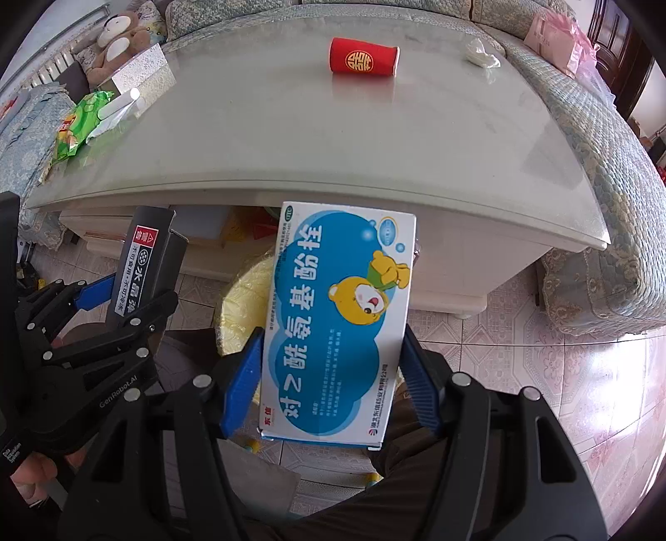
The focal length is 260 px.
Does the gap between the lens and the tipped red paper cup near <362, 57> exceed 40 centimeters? Nope
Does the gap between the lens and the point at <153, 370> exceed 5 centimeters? Yep
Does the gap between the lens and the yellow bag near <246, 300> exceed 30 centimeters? Yep
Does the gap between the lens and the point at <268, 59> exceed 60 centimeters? Nope
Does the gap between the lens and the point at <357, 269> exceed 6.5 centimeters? Yep
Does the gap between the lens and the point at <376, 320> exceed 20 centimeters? Nope
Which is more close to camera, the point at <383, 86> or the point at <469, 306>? The point at <383, 86>
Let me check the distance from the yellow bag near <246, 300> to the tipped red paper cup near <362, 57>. 38.8 centimeters
